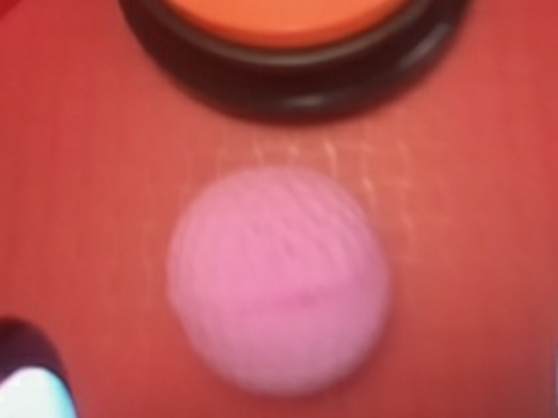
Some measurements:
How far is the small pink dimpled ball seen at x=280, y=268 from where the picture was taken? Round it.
The camera is 12cm from the small pink dimpled ball seen at x=280, y=268.
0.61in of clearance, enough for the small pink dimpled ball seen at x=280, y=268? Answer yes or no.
No.
